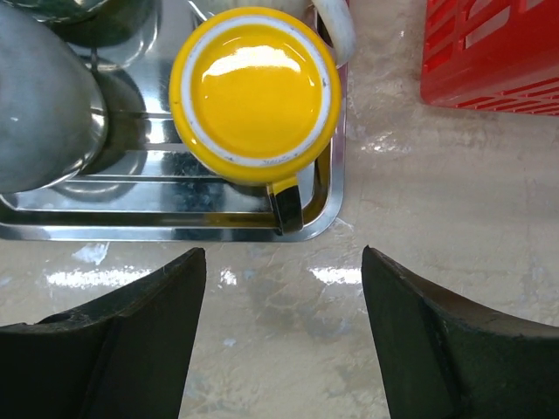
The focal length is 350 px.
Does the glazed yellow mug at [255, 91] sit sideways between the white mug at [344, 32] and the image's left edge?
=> Yes.
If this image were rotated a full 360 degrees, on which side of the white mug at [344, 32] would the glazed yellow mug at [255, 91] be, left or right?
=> Left.
